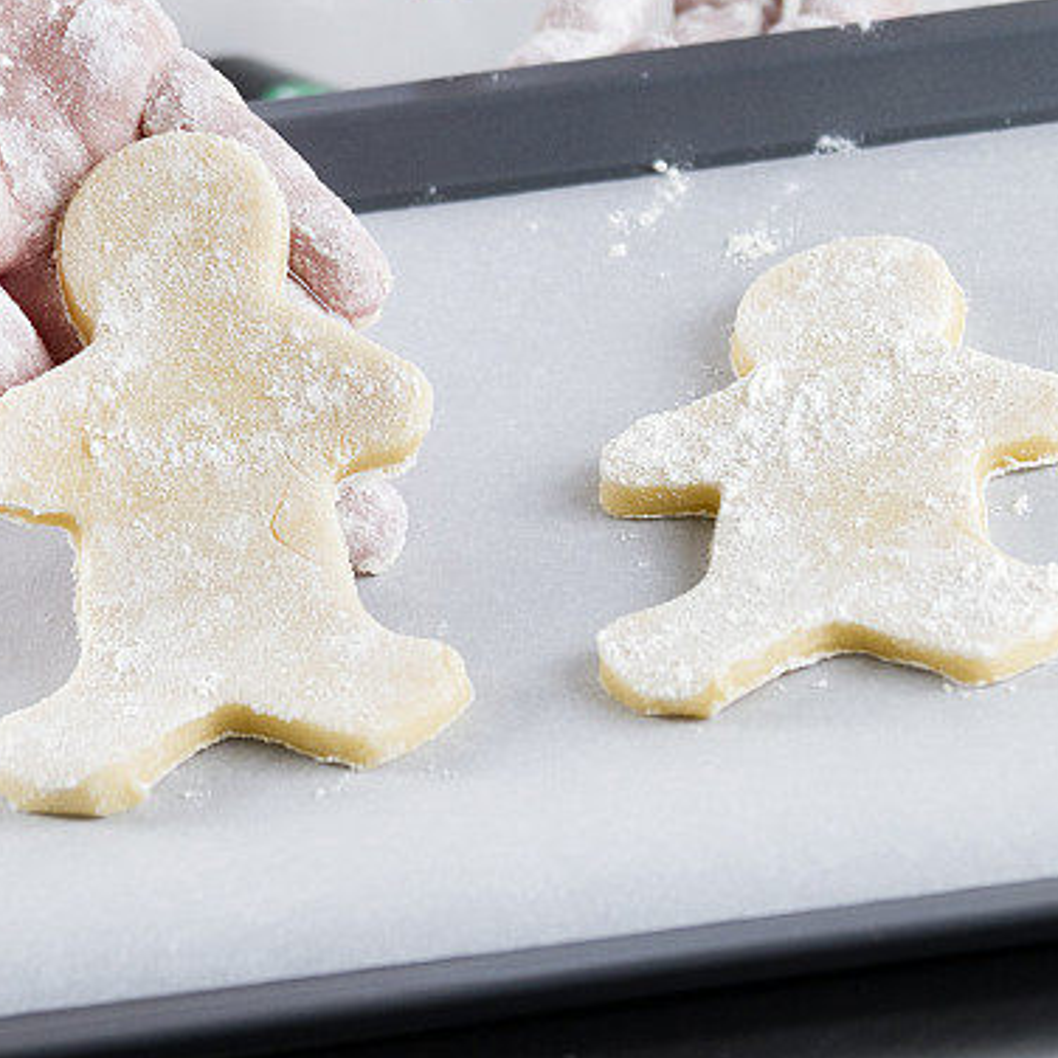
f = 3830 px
What is the distance between the camera and the flour-dusted cookie at 204,491? Use a full sentence. -> By my estimate, the flour-dusted cookie at 204,491 is 24.5 inches from the camera.
